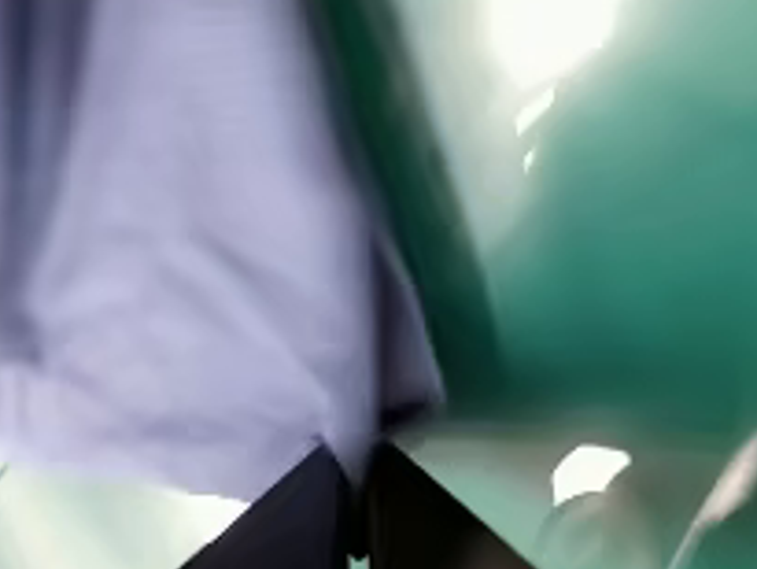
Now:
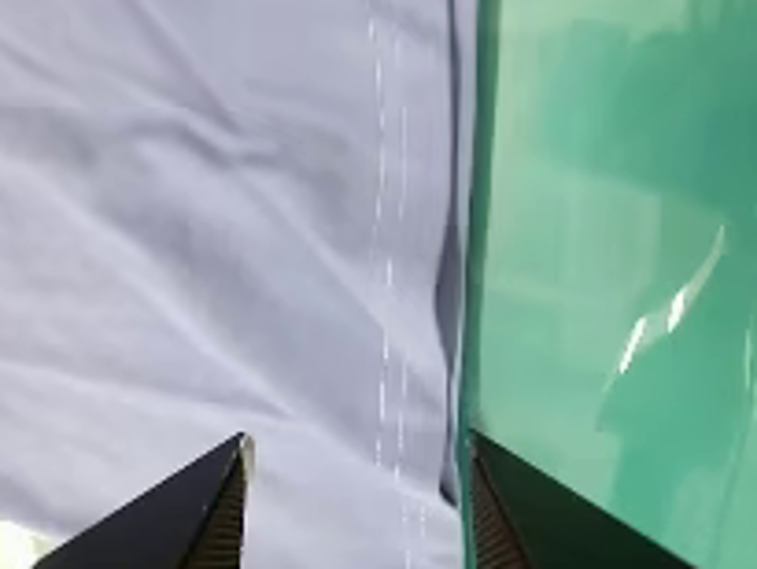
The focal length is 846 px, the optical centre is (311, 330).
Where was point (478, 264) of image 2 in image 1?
out of view
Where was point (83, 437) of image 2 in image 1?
out of view
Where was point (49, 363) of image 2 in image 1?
out of view
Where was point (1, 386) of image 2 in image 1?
out of view
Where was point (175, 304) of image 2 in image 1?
out of view
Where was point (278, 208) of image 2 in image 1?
out of view
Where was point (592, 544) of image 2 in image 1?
on the gripper
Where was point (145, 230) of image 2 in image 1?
out of view
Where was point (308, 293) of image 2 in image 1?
out of view
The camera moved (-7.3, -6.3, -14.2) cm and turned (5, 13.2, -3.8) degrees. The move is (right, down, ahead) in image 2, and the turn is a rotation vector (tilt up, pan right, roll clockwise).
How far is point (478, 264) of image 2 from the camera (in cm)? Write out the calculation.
Match in image 1: out of view, so can't triangulate
Estimated depth ≈ 24.9 cm
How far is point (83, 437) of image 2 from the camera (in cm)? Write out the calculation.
Match in image 1: out of view, so can't triangulate
Estimated depth ≈ 35.7 cm
